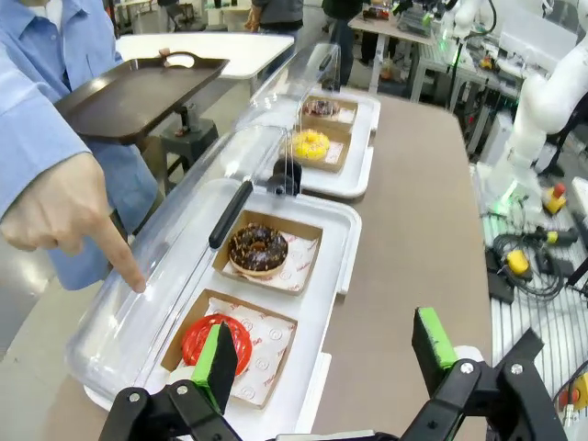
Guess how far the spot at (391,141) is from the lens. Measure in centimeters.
80.1 centimeters
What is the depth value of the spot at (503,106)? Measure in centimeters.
207.7 centimeters
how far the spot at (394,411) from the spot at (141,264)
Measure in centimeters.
36.3 centimeters
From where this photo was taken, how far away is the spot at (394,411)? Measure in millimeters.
379 millimeters
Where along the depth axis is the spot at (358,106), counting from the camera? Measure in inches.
35.6 inches
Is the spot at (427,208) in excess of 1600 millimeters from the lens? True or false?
false
